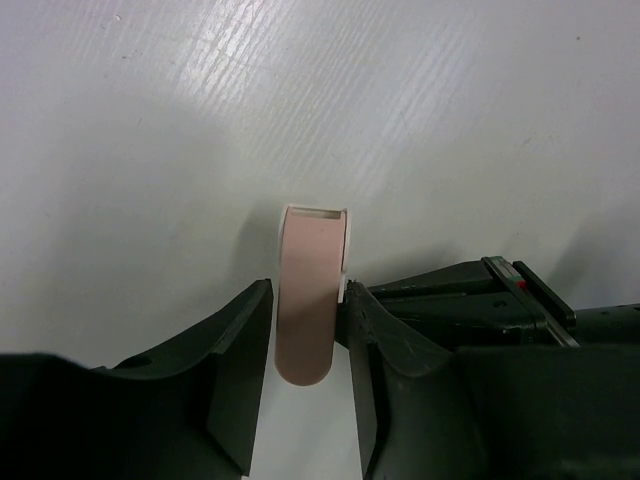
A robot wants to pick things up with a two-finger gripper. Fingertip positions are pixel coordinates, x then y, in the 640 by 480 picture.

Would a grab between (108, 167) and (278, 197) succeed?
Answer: No

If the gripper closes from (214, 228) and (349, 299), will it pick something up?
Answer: Yes

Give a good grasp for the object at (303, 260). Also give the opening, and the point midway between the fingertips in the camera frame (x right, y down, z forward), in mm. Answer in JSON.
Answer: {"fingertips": [[236, 276], [342, 275]], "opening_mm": 45, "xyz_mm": [-13, 15, 162]}

